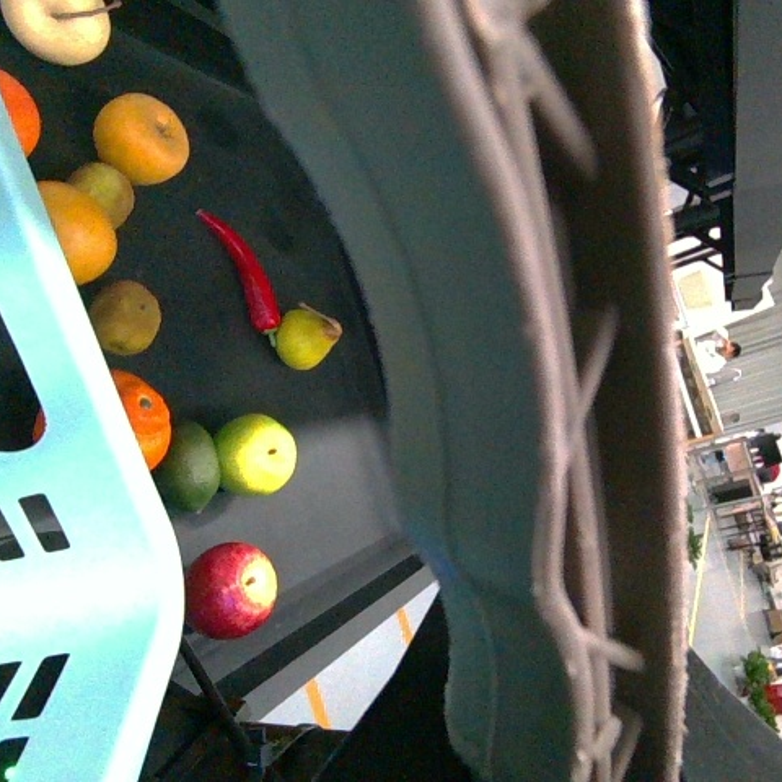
Width-wise, the lemon @ 256,447 comes in at seven centimetres.
Of the pale blue basket @ 93,606 and the orange @ 82,224, the camera is closer to the pale blue basket.
